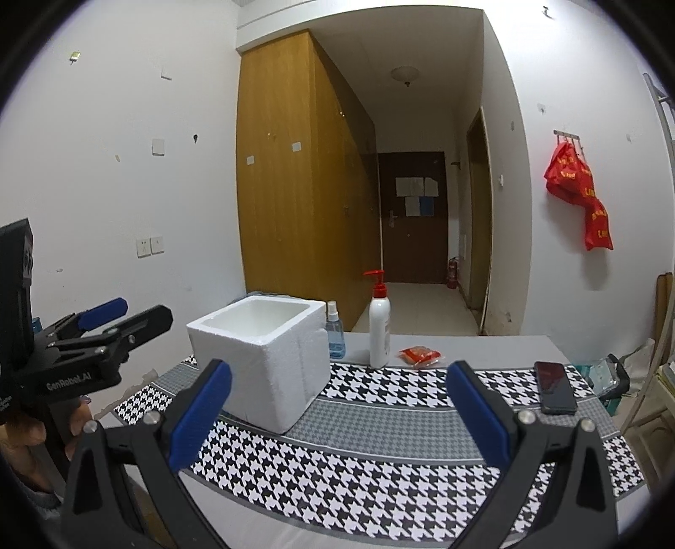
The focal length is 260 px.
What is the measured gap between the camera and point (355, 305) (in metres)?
2.552

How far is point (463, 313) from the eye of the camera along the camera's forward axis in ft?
8.645

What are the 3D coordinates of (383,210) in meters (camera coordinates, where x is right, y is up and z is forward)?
(0.695, 1.179, 3.823)

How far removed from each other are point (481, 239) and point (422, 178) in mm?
1534

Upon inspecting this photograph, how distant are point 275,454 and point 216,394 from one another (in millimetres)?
288

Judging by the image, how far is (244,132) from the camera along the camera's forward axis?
1512 millimetres

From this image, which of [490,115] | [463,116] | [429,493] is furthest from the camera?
[463,116]

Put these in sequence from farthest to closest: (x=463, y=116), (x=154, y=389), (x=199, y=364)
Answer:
(x=463, y=116) → (x=154, y=389) → (x=199, y=364)

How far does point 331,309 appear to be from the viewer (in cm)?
54.5

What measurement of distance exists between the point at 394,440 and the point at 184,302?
1356 mm

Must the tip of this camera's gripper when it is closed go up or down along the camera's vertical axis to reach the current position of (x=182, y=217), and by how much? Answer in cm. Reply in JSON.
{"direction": "up", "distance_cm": 42.6}

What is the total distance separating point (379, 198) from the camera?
3.785m

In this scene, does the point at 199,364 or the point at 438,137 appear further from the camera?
the point at 438,137

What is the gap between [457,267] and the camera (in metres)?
3.539

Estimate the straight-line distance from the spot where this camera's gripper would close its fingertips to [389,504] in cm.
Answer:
23.6

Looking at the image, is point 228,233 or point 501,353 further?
point 228,233

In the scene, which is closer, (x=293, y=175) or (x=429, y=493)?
(x=429, y=493)

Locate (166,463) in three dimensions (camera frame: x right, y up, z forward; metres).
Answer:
(-0.046, -0.047, 0.045)

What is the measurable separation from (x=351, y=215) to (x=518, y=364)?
6.846ft

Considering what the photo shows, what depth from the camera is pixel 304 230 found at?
1577 millimetres

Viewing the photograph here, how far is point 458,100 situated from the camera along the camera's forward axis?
234.0 cm

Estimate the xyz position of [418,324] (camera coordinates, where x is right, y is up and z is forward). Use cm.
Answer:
(80.1, -37.6, 248.4)

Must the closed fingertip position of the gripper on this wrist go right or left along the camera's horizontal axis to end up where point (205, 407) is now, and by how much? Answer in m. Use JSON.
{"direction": "left", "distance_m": 0.051}

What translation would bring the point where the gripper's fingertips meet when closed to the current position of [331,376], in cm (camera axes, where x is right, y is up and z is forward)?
(-1.5, -14.2, 36.6)

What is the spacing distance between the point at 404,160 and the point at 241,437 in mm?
4012

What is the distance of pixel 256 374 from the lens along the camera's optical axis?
0.310m

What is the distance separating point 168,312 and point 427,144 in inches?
162.18
